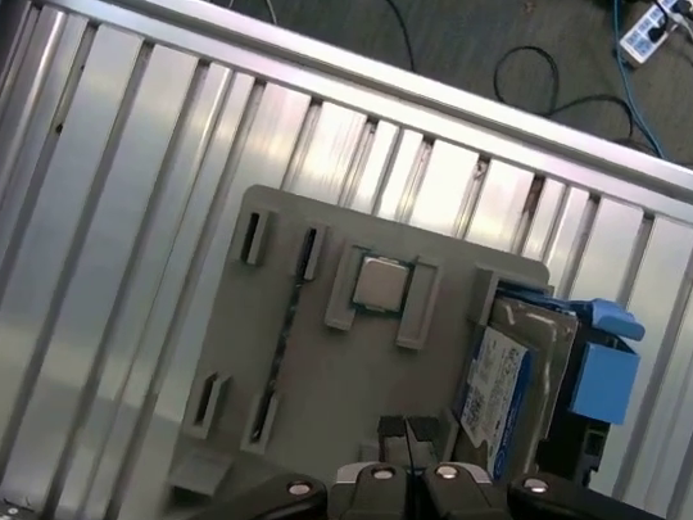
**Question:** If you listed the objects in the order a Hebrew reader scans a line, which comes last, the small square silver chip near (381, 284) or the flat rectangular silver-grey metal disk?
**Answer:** The small square silver chip.

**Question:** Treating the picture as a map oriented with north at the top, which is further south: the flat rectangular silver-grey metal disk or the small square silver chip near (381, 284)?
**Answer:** The flat rectangular silver-grey metal disk.

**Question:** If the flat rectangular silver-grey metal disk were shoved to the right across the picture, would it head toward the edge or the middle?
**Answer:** The edge.

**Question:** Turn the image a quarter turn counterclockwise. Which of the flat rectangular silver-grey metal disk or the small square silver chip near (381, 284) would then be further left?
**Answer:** The small square silver chip.

